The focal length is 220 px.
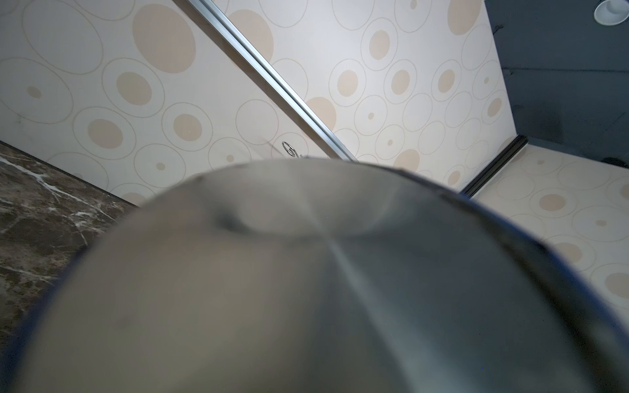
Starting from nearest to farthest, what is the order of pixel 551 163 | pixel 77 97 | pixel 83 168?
pixel 77 97
pixel 83 168
pixel 551 163

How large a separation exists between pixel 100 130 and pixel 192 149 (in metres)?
0.17

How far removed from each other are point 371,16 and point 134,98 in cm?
54.6

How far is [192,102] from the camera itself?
48.6cm

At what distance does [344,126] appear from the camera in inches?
24.13

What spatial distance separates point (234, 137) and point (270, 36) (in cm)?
22.3

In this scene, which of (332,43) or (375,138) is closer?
(332,43)

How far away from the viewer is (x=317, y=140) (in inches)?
24.06

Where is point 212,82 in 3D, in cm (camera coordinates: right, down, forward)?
(-21.7, -23.4, 48.0)

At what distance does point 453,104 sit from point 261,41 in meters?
0.59

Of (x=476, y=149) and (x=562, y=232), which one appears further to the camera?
(x=476, y=149)

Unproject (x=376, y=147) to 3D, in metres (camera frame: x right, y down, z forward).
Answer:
(0.198, -0.142, 0.673)

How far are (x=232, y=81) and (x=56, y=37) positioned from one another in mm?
288

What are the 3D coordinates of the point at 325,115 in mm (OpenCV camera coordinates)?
(36, -202, 583)

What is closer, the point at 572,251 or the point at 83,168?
the point at 83,168

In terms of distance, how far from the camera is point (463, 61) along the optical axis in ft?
2.04

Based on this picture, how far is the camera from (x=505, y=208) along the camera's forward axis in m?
0.77

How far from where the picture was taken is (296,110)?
525 millimetres

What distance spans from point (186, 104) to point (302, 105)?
0.843 feet

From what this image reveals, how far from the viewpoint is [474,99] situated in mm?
695

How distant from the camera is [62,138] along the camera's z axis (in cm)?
44.0

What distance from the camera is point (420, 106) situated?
65.1cm

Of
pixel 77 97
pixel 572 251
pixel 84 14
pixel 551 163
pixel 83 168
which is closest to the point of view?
pixel 84 14
